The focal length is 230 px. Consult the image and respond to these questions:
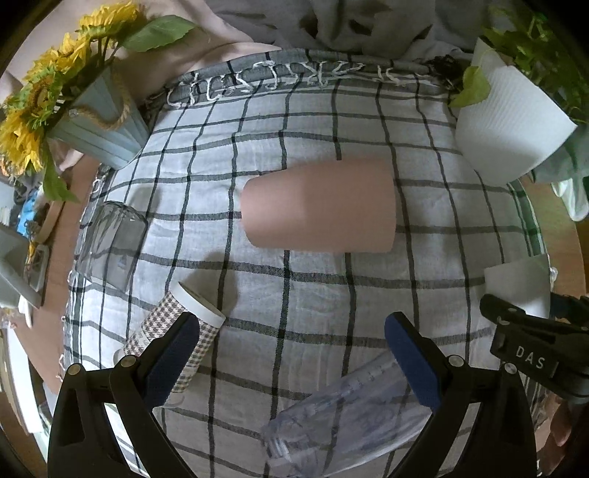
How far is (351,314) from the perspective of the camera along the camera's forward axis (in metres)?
0.18

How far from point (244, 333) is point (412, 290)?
15.2 cm

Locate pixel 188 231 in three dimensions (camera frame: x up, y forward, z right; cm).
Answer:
(1.9, 22.5, -11.1)

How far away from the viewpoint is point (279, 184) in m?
0.15

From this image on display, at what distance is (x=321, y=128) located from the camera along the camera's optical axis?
0.798 feet

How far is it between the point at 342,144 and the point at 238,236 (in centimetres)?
15.2

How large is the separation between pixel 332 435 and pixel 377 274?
0.498 feet

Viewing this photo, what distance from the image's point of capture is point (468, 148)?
19.5cm

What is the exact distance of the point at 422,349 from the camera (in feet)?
0.24

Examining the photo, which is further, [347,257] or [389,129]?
[389,129]

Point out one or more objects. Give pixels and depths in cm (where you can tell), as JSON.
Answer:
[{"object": "houndstooth paper cup", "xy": [158, 318], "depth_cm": 14.4}, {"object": "pink cup", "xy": [320, 206], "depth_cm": 14.6}, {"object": "clear plastic cup", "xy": [350, 408]}, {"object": "sunflower vase", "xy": [92, 118]}, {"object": "clear glass", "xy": [110, 246]}]

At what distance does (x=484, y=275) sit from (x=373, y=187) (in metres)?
0.16

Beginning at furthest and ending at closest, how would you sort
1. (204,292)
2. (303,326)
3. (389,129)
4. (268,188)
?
1. (389,129)
2. (204,292)
3. (303,326)
4. (268,188)

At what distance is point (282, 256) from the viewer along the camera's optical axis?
20.2cm

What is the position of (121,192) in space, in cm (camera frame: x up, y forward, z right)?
(8.8, 26.8, -26.3)

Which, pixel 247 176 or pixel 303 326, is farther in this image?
pixel 247 176

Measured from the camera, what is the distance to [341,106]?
0.831 ft

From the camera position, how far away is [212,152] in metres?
0.26
